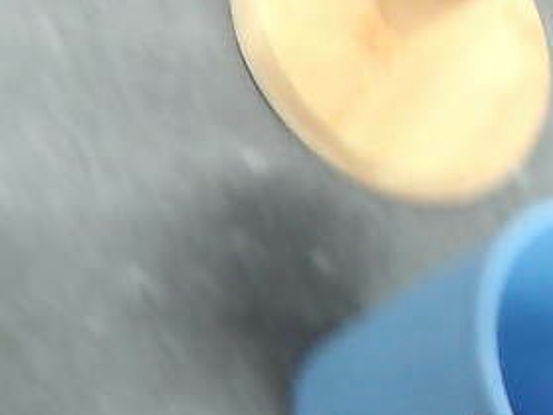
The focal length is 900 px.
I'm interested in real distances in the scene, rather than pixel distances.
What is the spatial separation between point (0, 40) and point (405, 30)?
0.531ft

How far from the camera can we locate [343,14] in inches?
14.30

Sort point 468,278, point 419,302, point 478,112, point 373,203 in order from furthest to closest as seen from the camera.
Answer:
point 478,112 > point 373,203 > point 419,302 > point 468,278

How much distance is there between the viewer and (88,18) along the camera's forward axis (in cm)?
32.0

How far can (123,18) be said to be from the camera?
0.33m

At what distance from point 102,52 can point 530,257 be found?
0.16 meters

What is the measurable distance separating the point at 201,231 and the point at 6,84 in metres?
0.08

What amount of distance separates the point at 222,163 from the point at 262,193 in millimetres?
18

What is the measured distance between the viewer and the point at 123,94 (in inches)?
12.43

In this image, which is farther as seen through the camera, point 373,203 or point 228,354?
point 373,203

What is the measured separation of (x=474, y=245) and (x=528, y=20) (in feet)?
0.36

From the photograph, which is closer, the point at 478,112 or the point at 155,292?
the point at 155,292

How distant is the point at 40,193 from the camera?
0.29 m

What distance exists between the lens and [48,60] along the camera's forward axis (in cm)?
30.6

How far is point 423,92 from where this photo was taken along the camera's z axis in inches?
14.54

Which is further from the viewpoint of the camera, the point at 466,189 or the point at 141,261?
the point at 466,189

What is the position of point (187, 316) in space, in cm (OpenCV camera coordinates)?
(-3.0, 3.7, 29.9)

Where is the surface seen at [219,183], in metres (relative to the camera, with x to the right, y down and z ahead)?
(-0.021, -0.009, 0.322)

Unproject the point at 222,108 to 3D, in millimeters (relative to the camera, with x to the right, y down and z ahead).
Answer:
(-20, -37, 335)

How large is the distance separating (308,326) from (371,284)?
0.112ft

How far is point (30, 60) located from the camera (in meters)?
0.30

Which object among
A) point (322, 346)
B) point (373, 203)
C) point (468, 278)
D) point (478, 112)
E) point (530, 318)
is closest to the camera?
point (468, 278)

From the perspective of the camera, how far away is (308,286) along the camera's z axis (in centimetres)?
32.6
